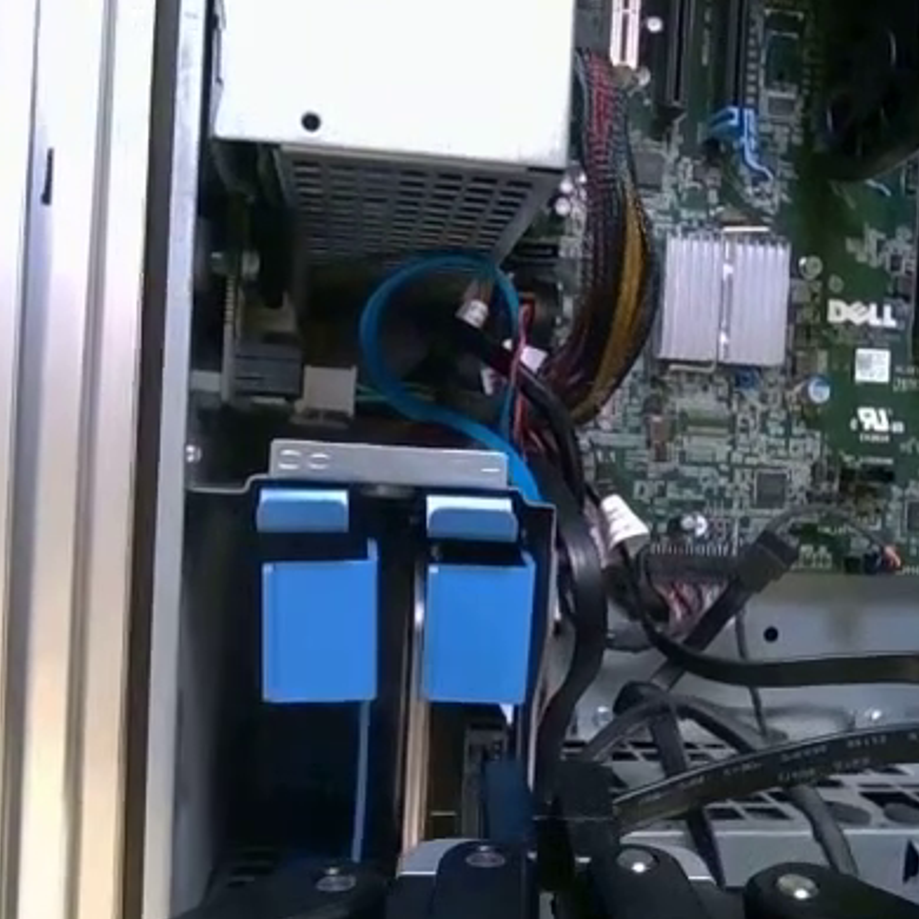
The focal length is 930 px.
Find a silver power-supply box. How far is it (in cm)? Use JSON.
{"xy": [397, 64], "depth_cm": 16.0}
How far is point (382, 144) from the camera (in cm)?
16.0
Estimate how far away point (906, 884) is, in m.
0.25
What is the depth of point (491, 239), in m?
0.21
